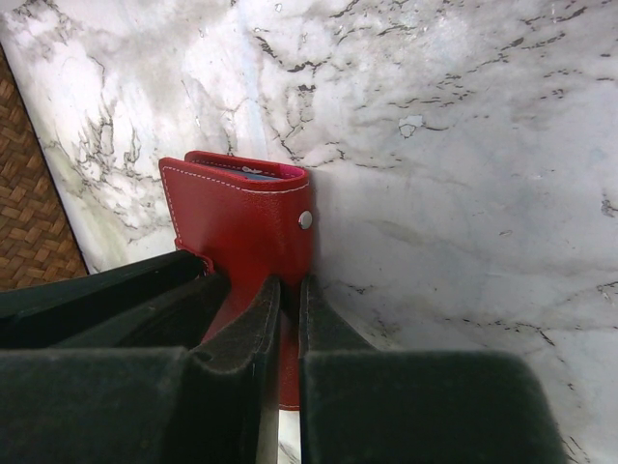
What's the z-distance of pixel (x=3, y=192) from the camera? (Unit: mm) 289 millimeters
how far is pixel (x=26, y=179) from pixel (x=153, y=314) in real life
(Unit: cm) 25.7 centimeters
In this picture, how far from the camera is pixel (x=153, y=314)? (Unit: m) 0.124 meters
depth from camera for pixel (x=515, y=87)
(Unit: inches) 3.4 inches
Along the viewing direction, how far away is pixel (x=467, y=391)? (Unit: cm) 3.1 centimeters
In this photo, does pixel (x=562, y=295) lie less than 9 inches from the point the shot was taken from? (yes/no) yes
